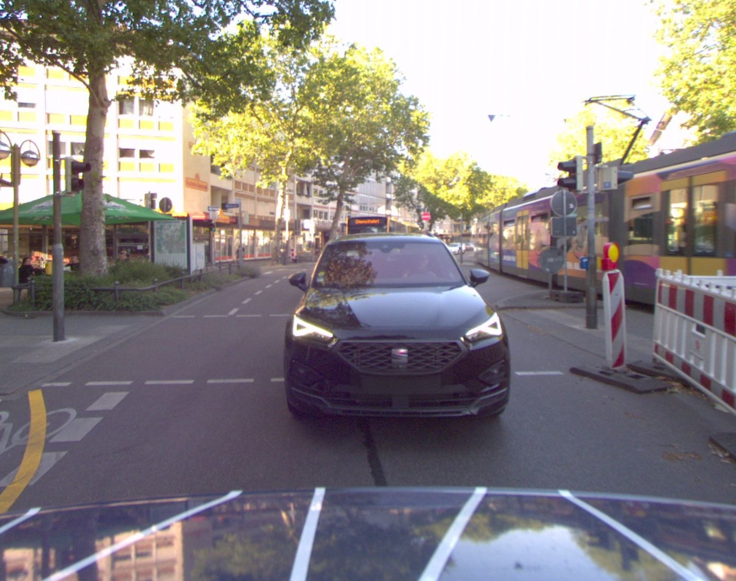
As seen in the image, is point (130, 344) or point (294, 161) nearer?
point (130, 344)

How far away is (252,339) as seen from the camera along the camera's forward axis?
325 inches

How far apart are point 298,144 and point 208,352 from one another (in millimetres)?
24036

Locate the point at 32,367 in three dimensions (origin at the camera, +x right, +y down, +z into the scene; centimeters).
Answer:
(-471, 108, 630)

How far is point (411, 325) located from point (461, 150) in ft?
260

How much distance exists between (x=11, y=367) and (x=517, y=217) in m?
16.9

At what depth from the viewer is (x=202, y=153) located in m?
33.4

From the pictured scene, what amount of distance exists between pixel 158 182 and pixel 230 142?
5.88m

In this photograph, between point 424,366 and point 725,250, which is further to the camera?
point 725,250

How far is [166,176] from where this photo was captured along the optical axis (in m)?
30.1

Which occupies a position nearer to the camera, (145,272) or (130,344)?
(130,344)

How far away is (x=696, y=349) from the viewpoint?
4.67m

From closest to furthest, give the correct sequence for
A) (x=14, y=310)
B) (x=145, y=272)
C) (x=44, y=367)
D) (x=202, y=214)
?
1. (x=44, y=367)
2. (x=14, y=310)
3. (x=145, y=272)
4. (x=202, y=214)

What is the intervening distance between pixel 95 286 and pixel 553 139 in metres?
61.0

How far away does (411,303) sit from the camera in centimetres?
455

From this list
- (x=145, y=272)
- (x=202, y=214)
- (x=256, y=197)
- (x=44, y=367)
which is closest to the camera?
(x=44, y=367)

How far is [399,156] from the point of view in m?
43.5

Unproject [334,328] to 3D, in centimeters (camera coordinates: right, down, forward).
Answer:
(-29, 30, 385)

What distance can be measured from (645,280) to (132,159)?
29481 mm

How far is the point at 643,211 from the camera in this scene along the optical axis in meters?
10.4

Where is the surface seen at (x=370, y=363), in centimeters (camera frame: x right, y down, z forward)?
(-1, 49, 331)

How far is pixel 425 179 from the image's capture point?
75155mm

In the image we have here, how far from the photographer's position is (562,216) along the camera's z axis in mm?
11460
